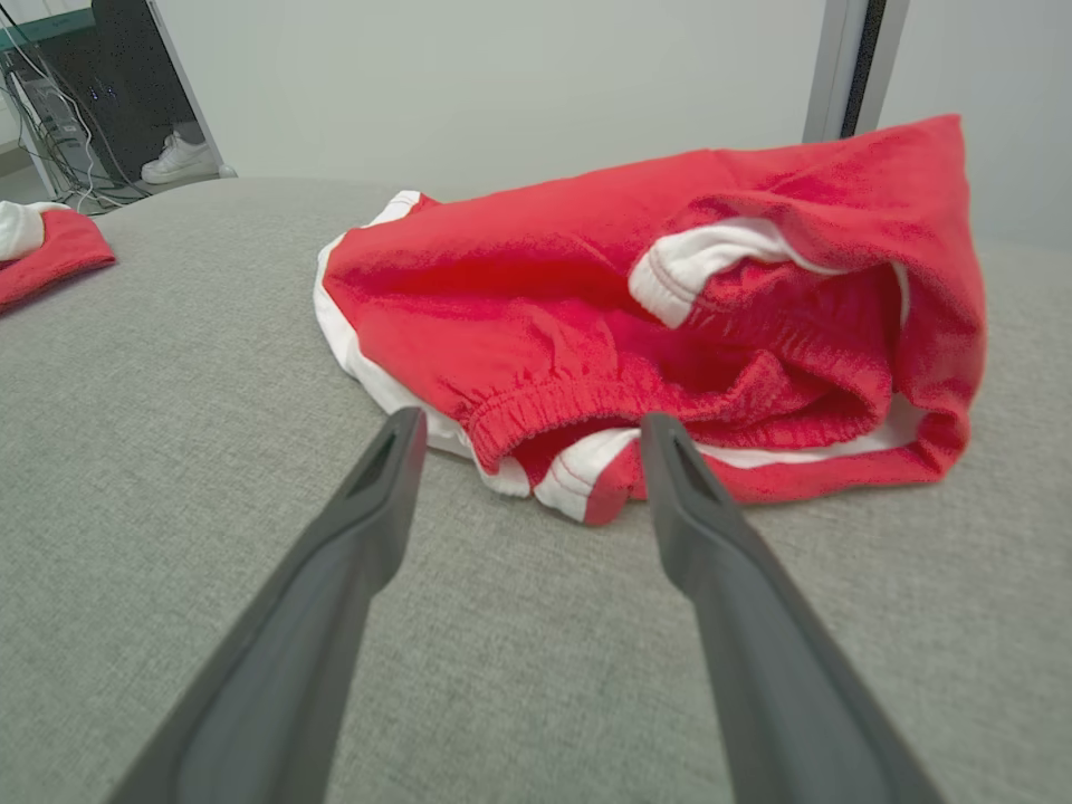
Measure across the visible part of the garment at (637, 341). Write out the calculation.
Real span ~ 19.9 cm
Opposite edges: (357, 380), (984, 293)
Apparent span = sqrt((984 - 357)**2 + (380 - 293)**2) = 633 px
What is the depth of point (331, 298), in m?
0.246
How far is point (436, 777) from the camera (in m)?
0.122
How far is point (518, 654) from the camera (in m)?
0.139
